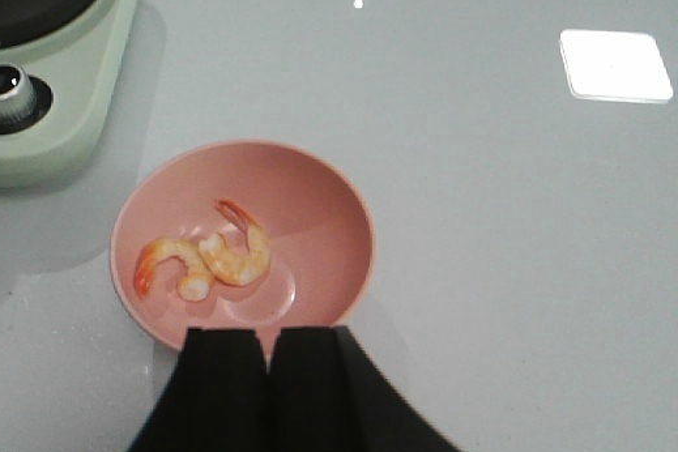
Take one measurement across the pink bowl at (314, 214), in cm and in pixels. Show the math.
Actual span: about 13.2 cm
Edges: (112, 237), (372, 255)
Span in the image = sqrt((372 - 112)^2 + (255 - 237)^2) = 261 px
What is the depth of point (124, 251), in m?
0.334
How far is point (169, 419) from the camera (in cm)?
8.7
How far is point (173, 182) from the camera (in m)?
0.361
